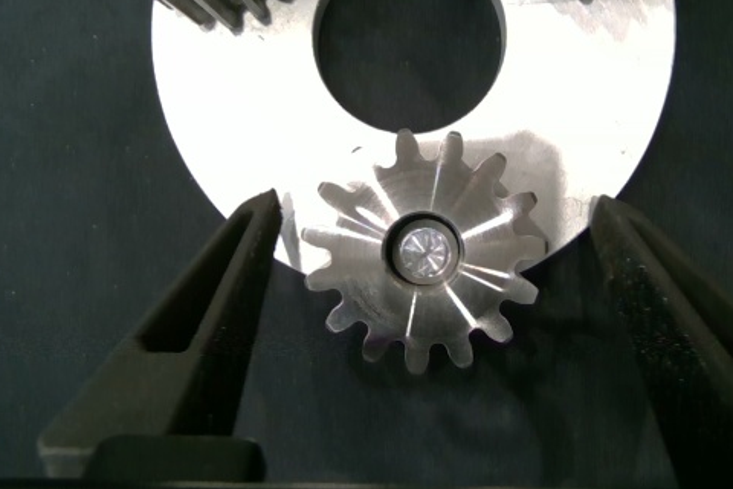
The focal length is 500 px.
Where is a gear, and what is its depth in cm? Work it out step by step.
Pixel: (428, 248)
Opposite edges: (327, 320), (516, 194)
Apparent size = sqrt((516 - 327)**2 + (320 - 194)**2) = 227 px
Physical size ~ 5.0 cm
Distance = focal length * physical size / apparent size = 500 * 5.0 / 227 = 11.0 cm
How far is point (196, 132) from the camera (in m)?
0.135
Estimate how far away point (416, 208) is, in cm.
10.6
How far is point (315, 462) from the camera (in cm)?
14.6
